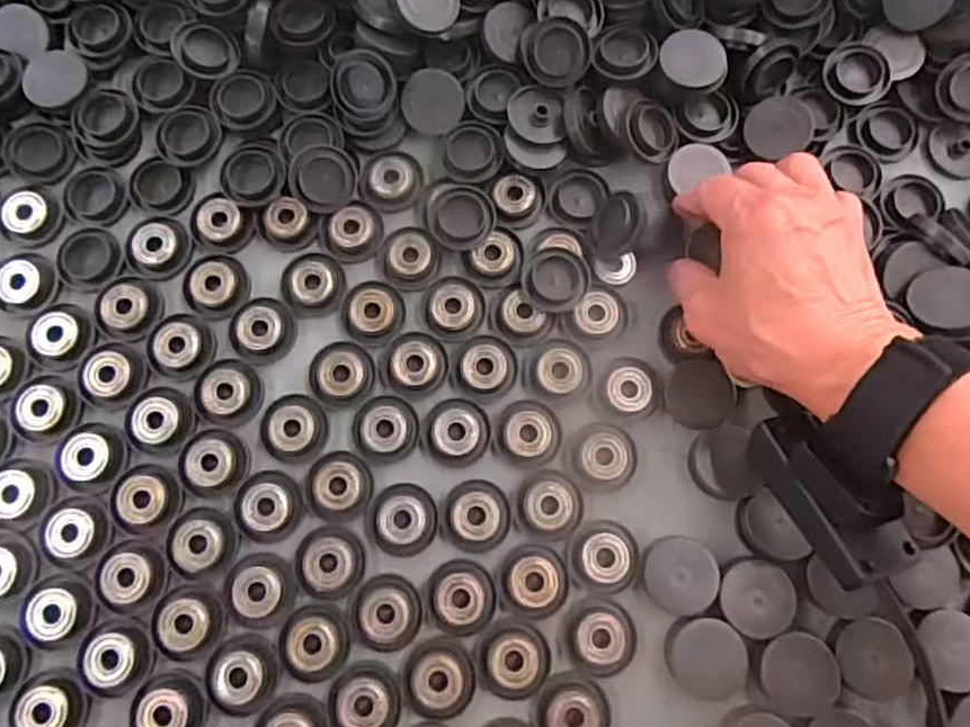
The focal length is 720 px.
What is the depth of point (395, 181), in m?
0.372
